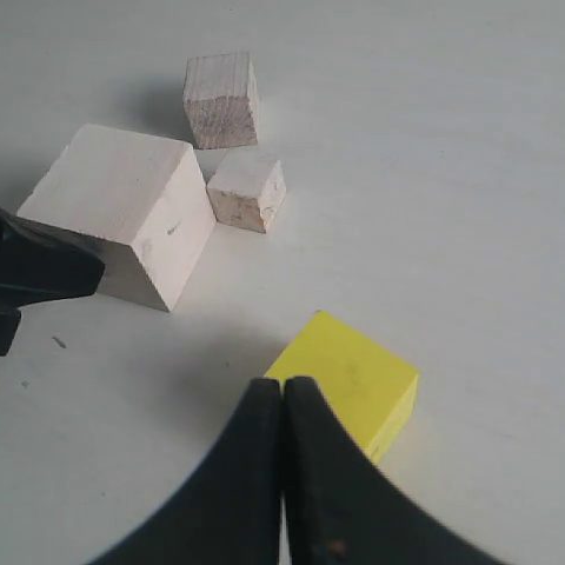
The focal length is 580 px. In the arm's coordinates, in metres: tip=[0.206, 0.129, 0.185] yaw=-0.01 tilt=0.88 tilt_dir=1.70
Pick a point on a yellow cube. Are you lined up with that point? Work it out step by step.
Yellow cube: at (369, 387)
Spot straight below the gripper: (330, 523)
Error right in the image ≈ 0.023 m
Error up in the image ≈ 0.052 m
Image right, in the arm's axes = (cos(yaw), sin(yaw)) = (cos(-0.01), sin(-0.01)) = (1.000, -0.010)
Image up, in the arm's axes = (-sin(yaw), cos(yaw)) = (0.010, 1.000)
Move = error right · image right + error up · image up = 0.023 · (1.000, -0.010) + 0.052 · (0.010, 1.000) = (0.024, 0.052) m
Target = tip + move = (0.206, 0.129) + (0.024, 0.052) = (0.230, 0.181) m
Length of the move = √(0.024² + 0.052²) = 0.057 m
Lined up (within 0.02 m)? 0.057 ≥ 0.02, so no
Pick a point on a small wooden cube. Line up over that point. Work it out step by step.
Small wooden cube: at (126, 191)
Spot straight below the gripper: (330, 523)
Error right in the image ≈ -0.110 m
Error up in the image ≈ 0.172 m
Image right, in the arm's axes = (cos(yaw), sin(yaw)) = (cos(-0.01), sin(-0.01)) = (1.000, -0.010)
Image up, in the arm's axes = (-sin(yaw), cos(yaw)) = (0.010, 1.000)
Move = error right · image right + error up · image up = -0.110 · (1.000, -0.010) + 0.172 · (0.010, 1.000) = (-0.108, 0.173) m
Target = tip + move = (0.206, 0.129) + (-0.108, 0.173) = (0.098, 0.302) m
Length of the move = √((-0.108)² + 0.173²) = 0.204 m
Lined up already (within 0.02 m)? 0.204 ≥ 0.02, so no
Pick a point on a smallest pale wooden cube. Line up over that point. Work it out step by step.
Smallest pale wooden cube: at (246, 188)
Spot straight below the gripper: (330, 523)
Error right in the image ≈ -0.046 m
Error up in the image ≈ 0.198 m
Image right, in the arm's axes = (cos(yaw), sin(yaw)) = (cos(-0.01), sin(-0.01)) = (1.000, -0.010)
Image up, in the arm's axes = (-sin(yaw), cos(yaw)) = (0.010, 1.000)
Move = error right · image right + error up · image up = -0.046 · (1.000, -0.010) + 0.198 · (0.010, 1.000) = (-0.044, 0.198) m
Target = tip + move = (0.206, 0.129) + (-0.044, 0.198) = (0.162, 0.327) m
Length of the move = √((-0.044)² + 0.198²) = 0.203 m
Lined up already (within 0.02 m)? 0.203 ≥ 0.02, so no
